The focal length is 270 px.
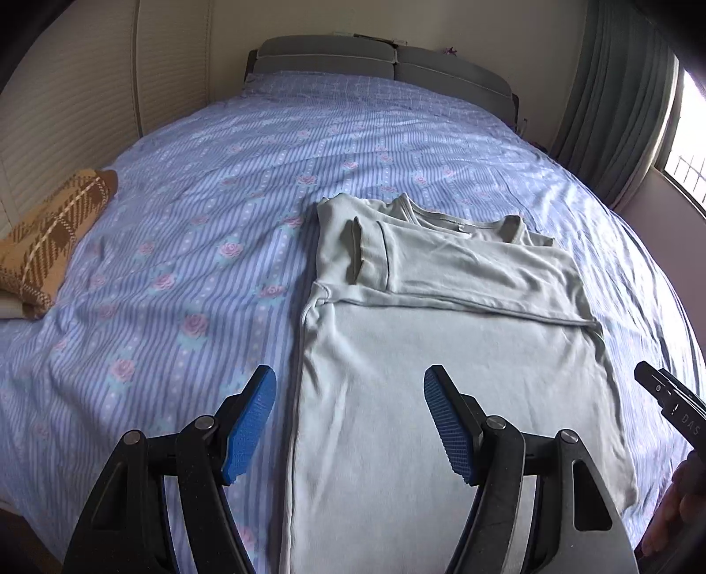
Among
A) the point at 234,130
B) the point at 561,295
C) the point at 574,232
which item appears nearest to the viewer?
the point at 561,295

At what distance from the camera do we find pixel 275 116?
533 millimetres

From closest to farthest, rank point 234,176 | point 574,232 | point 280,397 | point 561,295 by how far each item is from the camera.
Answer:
point 280,397 → point 561,295 → point 234,176 → point 574,232

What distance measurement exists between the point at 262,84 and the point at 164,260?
1380mm

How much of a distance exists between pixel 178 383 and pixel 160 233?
0.176 meters

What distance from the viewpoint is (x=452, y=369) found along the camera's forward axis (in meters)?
0.184

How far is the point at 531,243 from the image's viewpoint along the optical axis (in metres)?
0.287

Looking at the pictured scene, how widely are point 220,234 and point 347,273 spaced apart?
13.3cm

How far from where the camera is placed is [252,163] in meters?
0.335

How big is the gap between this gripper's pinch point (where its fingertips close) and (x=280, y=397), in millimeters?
55

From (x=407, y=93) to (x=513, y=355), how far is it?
4.455 feet

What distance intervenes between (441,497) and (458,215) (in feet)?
0.976

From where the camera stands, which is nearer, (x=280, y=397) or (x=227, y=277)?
(x=280, y=397)

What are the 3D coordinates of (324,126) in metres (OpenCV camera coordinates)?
(-0.051, -0.362, 0.481)

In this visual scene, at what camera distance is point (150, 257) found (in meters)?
0.215

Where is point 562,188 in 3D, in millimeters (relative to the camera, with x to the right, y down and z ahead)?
(611, -319, 548)

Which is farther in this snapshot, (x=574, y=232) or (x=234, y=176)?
(x=574, y=232)

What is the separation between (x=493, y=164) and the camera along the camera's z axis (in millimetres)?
486

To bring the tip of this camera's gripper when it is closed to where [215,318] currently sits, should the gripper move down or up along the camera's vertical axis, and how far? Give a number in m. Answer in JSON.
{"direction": "up", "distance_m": 0.021}

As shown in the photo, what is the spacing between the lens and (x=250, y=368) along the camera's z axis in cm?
16.5

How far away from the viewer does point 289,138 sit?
16.27 inches

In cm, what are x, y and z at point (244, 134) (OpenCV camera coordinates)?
(-20.5, -32.5, 43.2)

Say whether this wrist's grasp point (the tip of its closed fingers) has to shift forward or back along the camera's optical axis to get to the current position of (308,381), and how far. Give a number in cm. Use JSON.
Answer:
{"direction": "forward", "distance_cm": 2.9}

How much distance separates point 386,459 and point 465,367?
0.298 feet

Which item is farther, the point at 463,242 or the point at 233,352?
the point at 463,242

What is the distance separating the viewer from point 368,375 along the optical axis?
0.564 feet

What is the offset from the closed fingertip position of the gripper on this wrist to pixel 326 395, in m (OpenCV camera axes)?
(-0.014, 0.023, 0.027)
